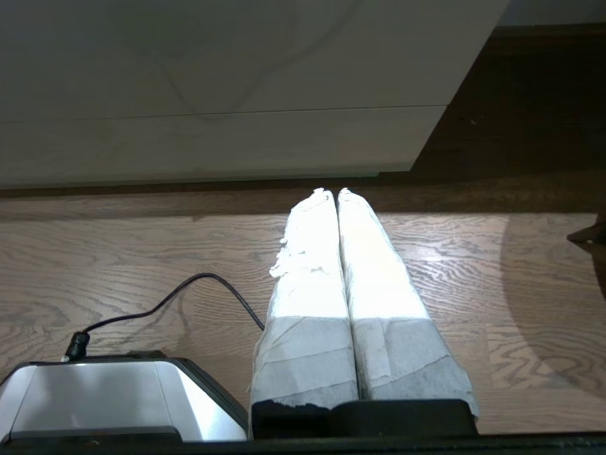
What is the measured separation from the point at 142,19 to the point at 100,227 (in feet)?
1.973

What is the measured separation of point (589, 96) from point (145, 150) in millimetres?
977

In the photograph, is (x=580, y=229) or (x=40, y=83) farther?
(x=580, y=229)

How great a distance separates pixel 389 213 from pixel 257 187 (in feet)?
0.979

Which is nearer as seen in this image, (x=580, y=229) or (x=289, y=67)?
(x=289, y=67)

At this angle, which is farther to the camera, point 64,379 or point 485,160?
point 485,160

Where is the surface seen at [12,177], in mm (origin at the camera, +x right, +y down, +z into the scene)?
(-584, -101, 804)

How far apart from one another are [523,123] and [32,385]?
1.065 m

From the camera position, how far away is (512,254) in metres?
0.851

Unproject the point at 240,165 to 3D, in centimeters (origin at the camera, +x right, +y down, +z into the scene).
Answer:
(-12.0, -11.8, 78.0)

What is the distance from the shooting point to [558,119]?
92.0 centimetres

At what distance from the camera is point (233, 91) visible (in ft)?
1.787

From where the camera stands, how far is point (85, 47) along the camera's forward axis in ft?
1.528

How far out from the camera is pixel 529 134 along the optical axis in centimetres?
91.3

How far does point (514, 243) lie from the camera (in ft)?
2.810

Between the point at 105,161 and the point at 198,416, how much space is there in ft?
1.573

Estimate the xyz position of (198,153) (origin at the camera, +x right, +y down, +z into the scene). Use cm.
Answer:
(-18.6, -13.2, 72.3)

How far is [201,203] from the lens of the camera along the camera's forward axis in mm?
916

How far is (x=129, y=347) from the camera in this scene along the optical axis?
83.5 centimetres

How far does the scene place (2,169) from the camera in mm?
768

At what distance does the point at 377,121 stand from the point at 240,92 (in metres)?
0.214
